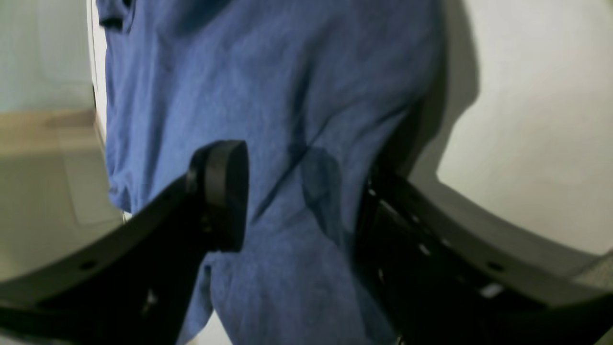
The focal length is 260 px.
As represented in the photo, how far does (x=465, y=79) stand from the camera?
0.087 metres

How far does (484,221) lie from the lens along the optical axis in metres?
0.091
